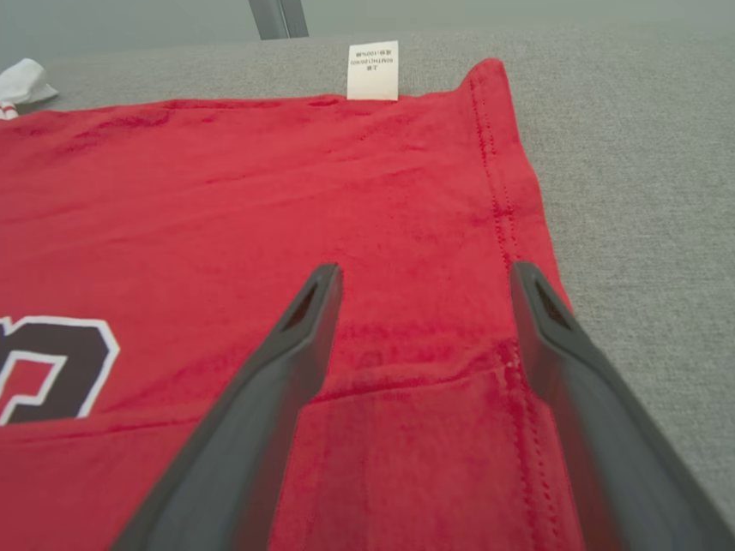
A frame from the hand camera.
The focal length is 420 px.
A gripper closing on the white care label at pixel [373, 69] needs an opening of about 3 cm.
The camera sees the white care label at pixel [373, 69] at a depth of 22 cm.
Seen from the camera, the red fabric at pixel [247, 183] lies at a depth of 18 cm.
